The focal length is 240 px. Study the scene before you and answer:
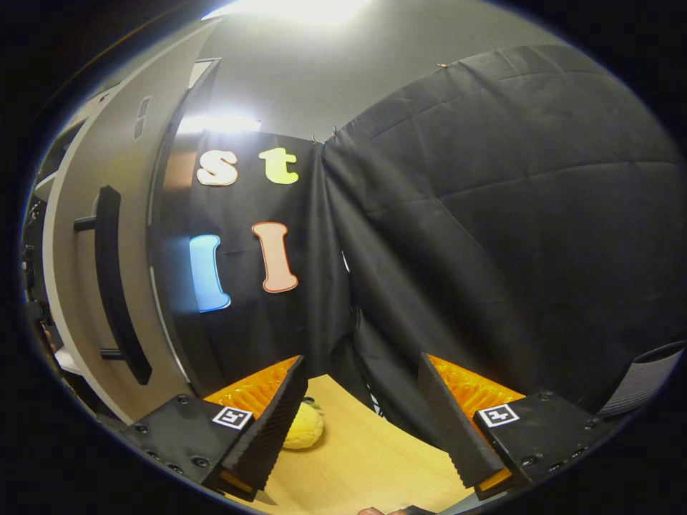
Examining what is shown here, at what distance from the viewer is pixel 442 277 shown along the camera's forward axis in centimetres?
66.1

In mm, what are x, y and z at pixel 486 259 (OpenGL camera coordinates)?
(398, -3, -543)

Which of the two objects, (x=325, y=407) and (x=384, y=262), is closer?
(x=325, y=407)

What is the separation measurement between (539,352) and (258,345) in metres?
0.93

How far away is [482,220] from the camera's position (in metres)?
0.54

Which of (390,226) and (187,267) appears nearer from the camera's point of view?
(187,267)

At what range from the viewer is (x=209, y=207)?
0.75 metres

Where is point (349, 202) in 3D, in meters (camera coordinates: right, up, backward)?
(0.025, 0.284, -1.010)

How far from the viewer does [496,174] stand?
47.8cm

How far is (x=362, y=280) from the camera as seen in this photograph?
0.95m

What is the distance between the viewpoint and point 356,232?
96.6cm

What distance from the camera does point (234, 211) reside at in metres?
0.81

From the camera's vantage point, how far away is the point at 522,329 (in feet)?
1.49

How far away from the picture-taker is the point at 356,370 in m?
0.96

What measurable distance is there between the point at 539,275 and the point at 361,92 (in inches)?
96.88

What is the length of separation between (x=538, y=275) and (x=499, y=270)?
0.12 m

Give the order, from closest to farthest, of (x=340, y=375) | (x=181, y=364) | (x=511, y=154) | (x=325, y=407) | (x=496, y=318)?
(x=181, y=364)
(x=511, y=154)
(x=496, y=318)
(x=325, y=407)
(x=340, y=375)

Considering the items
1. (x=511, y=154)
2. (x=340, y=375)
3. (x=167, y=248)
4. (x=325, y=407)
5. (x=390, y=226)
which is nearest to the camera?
(x=167, y=248)

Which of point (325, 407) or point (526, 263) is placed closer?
point (526, 263)

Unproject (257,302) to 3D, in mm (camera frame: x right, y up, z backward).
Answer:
(-316, -186, -779)

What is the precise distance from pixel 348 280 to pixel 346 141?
0.77 m

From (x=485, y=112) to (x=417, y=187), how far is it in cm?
38.1

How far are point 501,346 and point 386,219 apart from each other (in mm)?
639
